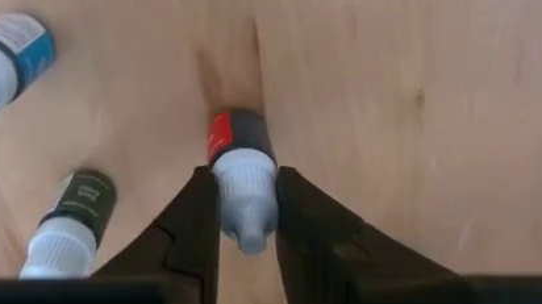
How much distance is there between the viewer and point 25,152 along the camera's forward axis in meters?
0.128

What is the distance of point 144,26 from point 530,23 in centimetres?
10.4

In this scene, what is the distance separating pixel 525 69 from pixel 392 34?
0.040m

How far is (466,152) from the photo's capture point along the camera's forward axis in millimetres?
142

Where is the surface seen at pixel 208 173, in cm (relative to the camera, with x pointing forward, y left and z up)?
(9.8, 1.5, -0.5)

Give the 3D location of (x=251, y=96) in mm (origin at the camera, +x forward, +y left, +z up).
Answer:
(125, 6, 16)

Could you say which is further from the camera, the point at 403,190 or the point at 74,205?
the point at 403,190

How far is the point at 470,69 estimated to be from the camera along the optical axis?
12.7cm

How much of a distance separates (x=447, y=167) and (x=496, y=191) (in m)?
0.020

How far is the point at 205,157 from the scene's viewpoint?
0.135m

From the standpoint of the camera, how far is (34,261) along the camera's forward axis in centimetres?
10.9

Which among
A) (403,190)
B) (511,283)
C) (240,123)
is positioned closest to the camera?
(511,283)

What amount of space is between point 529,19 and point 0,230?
179 mm

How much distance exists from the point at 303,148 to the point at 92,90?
6.6 cm

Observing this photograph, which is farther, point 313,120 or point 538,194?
point 538,194

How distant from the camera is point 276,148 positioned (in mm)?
135

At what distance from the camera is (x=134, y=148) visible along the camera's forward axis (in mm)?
131

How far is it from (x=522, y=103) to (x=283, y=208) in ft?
0.279

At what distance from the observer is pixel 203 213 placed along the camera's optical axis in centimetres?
7.7

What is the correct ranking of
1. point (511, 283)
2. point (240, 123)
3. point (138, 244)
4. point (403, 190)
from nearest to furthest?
point (511, 283), point (138, 244), point (240, 123), point (403, 190)

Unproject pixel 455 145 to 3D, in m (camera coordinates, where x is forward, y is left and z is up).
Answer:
(0.140, -0.056, 0.002)

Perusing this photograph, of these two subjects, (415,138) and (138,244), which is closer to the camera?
(138,244)

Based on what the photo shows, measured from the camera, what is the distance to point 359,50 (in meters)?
0.121
